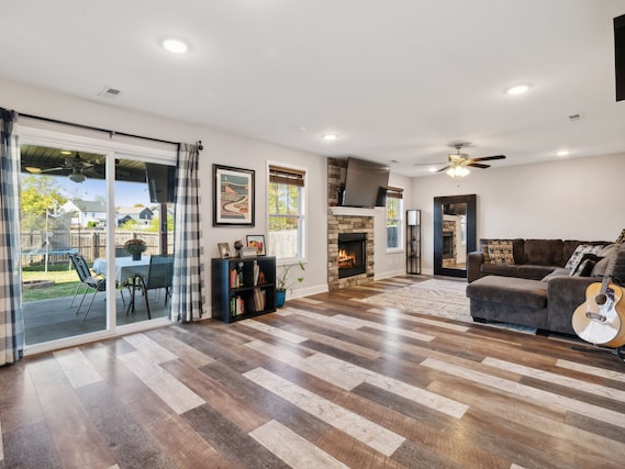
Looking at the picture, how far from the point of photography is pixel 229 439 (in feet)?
6.20

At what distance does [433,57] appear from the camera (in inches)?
103

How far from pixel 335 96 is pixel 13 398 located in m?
3.67

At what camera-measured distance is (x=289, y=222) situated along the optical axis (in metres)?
5.67

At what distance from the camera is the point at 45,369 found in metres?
2.80

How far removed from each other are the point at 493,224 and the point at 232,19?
7.04 meters

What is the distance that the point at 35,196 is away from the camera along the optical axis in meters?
3.22

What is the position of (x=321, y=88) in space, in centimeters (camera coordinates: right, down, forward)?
(8, -141, 320)

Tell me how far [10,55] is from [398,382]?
3.95 meters

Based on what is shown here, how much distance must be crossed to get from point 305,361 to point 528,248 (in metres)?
5.66

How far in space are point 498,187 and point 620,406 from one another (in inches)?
233

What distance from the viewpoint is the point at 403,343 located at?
3.43 meters

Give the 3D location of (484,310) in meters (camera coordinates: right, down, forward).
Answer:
(2.12, 0.93, 4.11)

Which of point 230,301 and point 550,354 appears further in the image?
point 230,301

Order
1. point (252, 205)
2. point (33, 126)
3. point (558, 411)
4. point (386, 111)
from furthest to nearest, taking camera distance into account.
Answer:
point (252, 205) → point (386, 111) → point (33, 126) → point (558, 411)

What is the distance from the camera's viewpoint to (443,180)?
26.8 ft

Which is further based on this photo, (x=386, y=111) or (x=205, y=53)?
(x=386, y=111)

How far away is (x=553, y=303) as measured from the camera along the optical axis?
3623 mm

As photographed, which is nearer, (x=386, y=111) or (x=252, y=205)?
(x=386, y=111)

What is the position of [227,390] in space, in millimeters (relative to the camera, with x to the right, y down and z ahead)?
(-631, 1158, 2447)

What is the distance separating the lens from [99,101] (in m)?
3.45

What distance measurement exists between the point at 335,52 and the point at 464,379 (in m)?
2.73

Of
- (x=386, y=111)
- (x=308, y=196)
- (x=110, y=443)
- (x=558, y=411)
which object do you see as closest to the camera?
(x=110, y=443)
